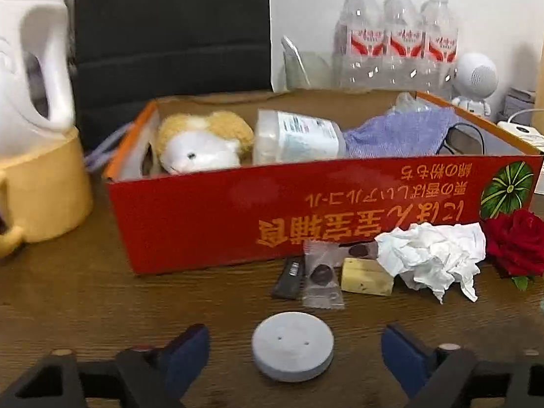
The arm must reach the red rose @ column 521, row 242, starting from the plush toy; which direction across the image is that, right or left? right
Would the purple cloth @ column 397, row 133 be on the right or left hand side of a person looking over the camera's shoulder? right
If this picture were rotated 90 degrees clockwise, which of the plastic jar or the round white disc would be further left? the round white disc
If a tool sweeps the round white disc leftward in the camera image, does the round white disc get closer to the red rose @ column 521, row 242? no
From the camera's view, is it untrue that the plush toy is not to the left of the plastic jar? yes
